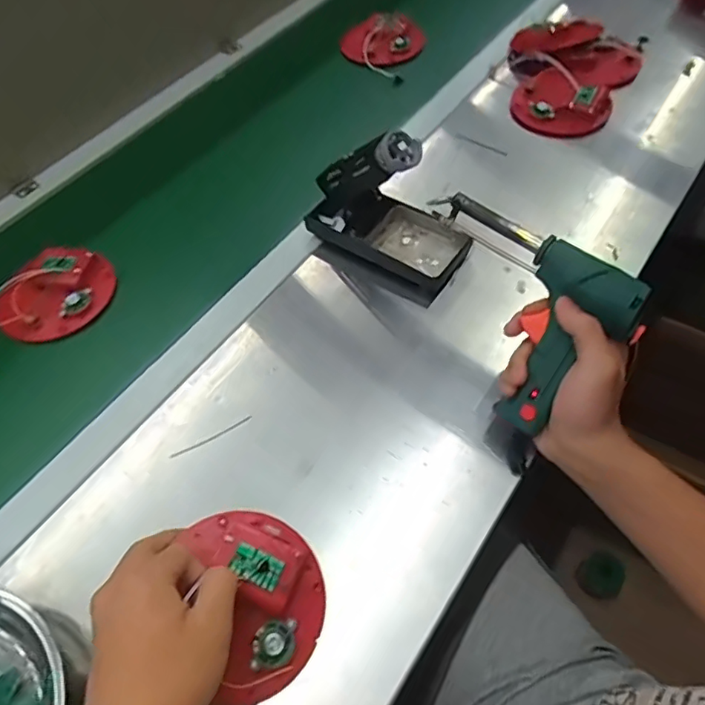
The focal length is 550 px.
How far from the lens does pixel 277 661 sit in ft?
1.22

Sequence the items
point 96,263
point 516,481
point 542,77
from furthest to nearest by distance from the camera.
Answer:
point 542,77, point 96,263, point 516,481

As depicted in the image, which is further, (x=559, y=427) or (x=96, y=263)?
(x=96, y=263)

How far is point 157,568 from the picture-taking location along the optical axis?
338 mm

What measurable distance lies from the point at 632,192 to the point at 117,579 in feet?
1.99

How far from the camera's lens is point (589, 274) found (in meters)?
0.43

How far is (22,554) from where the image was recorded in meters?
0.42

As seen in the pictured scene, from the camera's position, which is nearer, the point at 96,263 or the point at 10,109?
the point at 96,263

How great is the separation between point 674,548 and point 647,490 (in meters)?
0.04

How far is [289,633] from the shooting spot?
0.38 metres

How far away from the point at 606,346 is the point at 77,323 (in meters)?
0.50

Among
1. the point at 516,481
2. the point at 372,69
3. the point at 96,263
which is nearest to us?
the point at 516,481

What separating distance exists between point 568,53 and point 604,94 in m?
0.13

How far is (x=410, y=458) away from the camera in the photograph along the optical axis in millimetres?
462

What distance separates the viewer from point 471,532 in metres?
0.43

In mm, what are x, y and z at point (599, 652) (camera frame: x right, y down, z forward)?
(223, 272, 502)

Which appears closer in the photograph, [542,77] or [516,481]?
[516,481]

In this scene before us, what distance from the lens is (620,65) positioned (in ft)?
2.58

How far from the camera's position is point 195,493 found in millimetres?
457

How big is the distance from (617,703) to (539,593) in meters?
0.12

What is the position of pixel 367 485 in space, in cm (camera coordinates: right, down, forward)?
(1.2, 10.9, 45.1)

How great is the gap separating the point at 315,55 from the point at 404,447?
2.175 feet

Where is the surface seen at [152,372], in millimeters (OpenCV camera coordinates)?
(-198, 20, 549)
